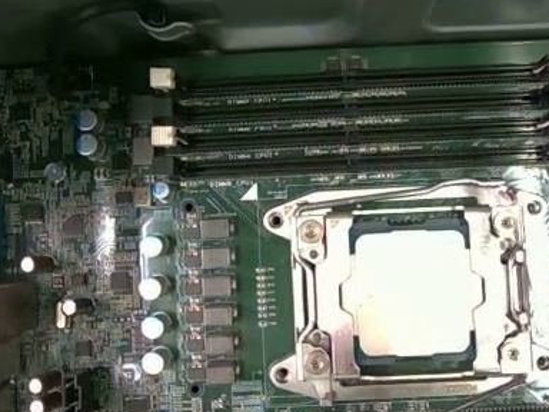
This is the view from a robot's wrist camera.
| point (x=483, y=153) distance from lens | 20.0 cm |
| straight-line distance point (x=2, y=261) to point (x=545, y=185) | 20.2 cm |
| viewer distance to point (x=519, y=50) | 20.2 cm |
